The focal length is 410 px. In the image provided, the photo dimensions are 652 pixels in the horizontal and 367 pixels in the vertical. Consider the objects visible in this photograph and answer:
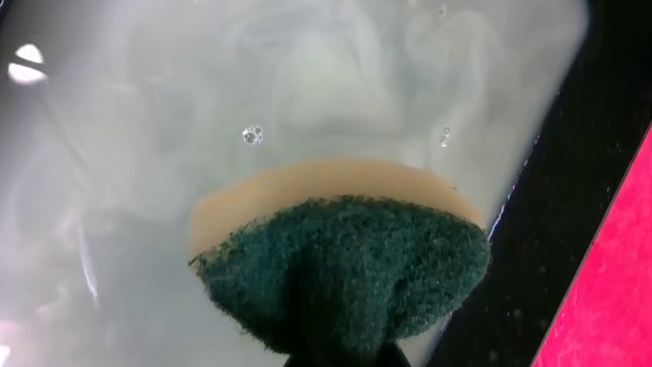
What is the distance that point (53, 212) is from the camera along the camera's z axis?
0.115 m

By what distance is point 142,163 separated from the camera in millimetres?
121

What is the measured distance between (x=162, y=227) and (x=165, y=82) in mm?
43

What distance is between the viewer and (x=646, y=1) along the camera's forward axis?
14.7 centimetres

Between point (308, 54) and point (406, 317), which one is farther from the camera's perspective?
point (308, 54)

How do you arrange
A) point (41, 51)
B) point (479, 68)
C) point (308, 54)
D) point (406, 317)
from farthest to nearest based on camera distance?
point (479, 68)
point (308, 54)
point (41, 51)
point (406, 317)

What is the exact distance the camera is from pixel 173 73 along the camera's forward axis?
0.394 ft

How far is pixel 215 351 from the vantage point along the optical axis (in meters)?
0.136

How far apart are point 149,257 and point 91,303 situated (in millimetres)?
21

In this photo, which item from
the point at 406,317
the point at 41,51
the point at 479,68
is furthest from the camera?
the point at 479,68

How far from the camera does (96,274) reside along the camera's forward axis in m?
0.121

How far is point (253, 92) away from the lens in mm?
128

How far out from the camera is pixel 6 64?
0.107 m

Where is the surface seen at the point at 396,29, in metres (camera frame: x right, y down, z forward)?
(0.024, -0.053, 0.141)

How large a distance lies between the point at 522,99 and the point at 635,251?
0.388 ft

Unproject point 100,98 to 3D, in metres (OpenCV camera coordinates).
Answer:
(-0.061, -0.023, 0.115)

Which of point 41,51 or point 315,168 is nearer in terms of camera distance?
point 41,51

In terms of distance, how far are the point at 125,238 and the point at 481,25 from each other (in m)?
0.143

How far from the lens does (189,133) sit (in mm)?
124

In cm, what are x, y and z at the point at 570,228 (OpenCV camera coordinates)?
(8.8, 1.6, 14.1)

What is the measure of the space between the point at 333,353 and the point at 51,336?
0.092 m

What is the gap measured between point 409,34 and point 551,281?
0.100m

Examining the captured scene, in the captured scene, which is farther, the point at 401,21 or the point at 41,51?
the point at 401,21
